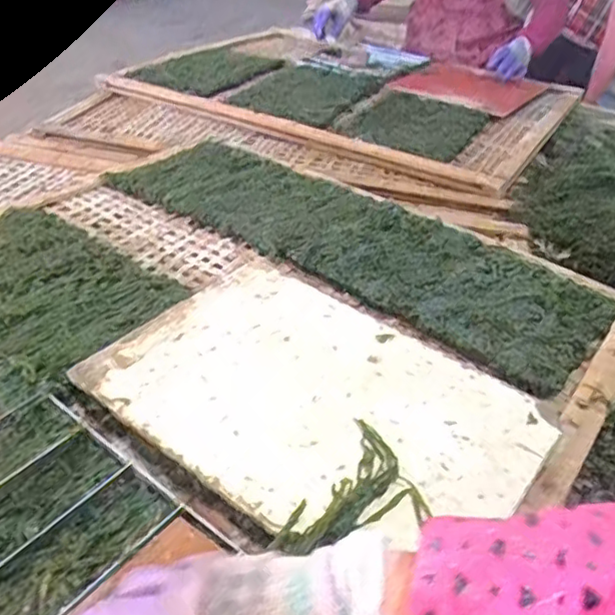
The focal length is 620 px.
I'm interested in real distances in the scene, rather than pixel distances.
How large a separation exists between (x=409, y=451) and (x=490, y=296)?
28.1 cm

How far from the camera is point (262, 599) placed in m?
0.300

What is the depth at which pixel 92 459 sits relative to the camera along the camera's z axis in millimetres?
507

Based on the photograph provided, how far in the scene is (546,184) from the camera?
3.631 ft

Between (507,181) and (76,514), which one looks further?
(507,181)

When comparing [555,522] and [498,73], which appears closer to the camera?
[555,522]

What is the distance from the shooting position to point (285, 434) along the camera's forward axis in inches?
21.15

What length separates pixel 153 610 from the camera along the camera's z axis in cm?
30.3

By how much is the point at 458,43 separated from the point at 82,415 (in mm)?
1503

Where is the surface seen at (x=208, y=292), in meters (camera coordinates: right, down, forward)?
(-0.109, -0.016, 0.690)

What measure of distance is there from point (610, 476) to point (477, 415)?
192mm

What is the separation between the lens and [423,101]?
137.1 centimetres

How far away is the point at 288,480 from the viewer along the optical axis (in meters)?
0.498

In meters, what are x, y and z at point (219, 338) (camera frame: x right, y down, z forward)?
(-0.089, 0.031, 0.633)

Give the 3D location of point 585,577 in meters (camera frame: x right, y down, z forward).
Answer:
(0.118, 0.114, 0.264)

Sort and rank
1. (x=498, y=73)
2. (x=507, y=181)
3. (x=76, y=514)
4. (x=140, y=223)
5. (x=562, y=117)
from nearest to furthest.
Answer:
(x=76, y=514) → (x=140, y=223) → (x=507, y=181) → (x=562, y=117) → (x=498, y=73)

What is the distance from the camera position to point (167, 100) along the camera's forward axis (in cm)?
137.2

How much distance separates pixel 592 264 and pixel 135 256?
0.645 m

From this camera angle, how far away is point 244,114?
1283 millimetres

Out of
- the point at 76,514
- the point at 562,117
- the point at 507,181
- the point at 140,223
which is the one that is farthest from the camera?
the point at 562,117

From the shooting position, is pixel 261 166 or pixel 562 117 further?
pixel 562 117

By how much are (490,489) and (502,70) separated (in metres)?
1.329

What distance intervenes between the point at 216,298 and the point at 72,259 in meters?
0.196
